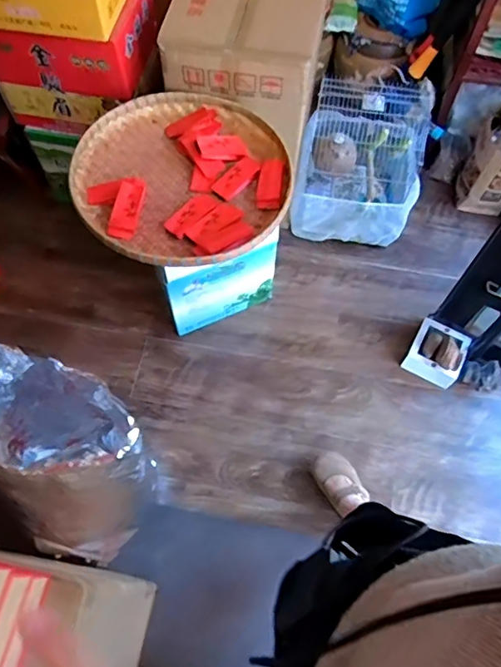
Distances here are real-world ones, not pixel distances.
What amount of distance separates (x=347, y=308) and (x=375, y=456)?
1.411 feet

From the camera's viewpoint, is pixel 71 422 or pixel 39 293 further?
pixel 39 293

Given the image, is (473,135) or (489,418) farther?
(473,135)

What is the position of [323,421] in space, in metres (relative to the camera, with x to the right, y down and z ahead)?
(0.199, 0.238, 1.442)

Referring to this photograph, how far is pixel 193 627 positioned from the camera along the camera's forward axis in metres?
1.262

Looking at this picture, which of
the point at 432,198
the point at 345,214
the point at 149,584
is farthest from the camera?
the point at 432,198

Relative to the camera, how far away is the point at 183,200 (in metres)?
1.204

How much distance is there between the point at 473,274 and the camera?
1.381 meters

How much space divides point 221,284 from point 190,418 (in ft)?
1.232

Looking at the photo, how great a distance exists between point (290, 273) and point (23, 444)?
895 mm

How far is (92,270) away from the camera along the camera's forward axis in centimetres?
164.4

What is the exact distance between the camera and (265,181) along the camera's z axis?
3.847 feet

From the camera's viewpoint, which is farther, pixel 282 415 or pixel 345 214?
pixel 345 214

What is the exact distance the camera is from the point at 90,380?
40.71 inches

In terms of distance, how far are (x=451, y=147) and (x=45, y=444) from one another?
1590 mm

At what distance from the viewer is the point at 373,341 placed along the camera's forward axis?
151.2cm

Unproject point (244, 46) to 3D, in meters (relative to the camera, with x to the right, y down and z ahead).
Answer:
(-0.015, -0.693, 1.228)

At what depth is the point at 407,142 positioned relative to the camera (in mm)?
1530

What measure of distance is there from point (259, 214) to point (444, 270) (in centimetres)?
81.9

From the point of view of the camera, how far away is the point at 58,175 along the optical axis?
64.79 inches

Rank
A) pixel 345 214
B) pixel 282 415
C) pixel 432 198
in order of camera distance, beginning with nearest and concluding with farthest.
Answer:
1. pixel 282 415
2. pixel 345 214
3. pixel 432 198

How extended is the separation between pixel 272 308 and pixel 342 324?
211 millimetres

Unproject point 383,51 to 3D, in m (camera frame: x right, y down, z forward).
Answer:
(0.450, -0.956, 1.734)
